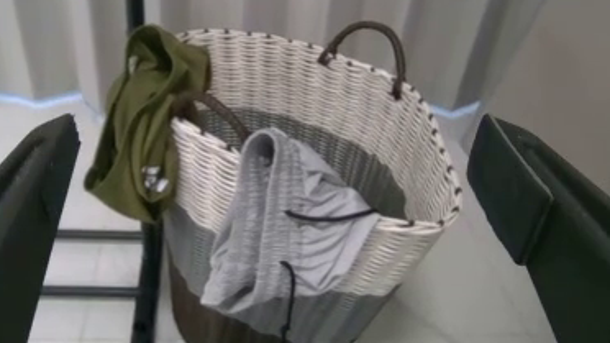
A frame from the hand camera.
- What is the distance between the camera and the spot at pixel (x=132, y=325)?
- 91.7 cm.
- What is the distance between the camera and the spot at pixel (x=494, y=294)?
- 113.2 cm.
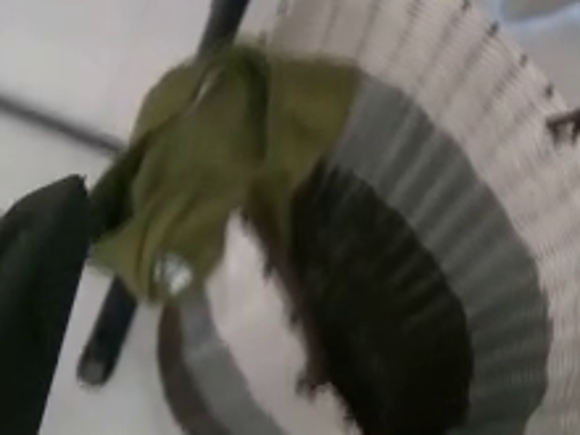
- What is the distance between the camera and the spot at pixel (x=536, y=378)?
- 79.4 cm.
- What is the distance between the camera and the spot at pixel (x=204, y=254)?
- 60.9 cm.
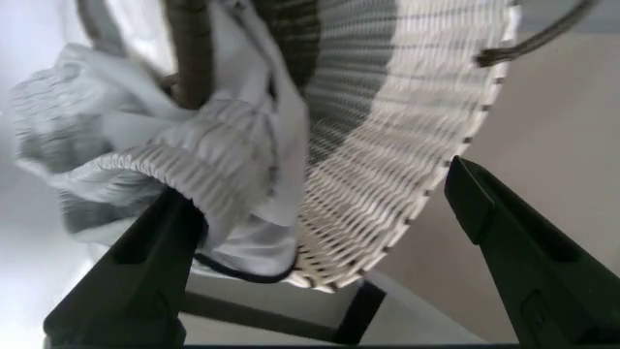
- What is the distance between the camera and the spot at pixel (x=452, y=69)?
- 33.5 cm.
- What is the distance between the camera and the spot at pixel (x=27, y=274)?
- 51.0 cm.
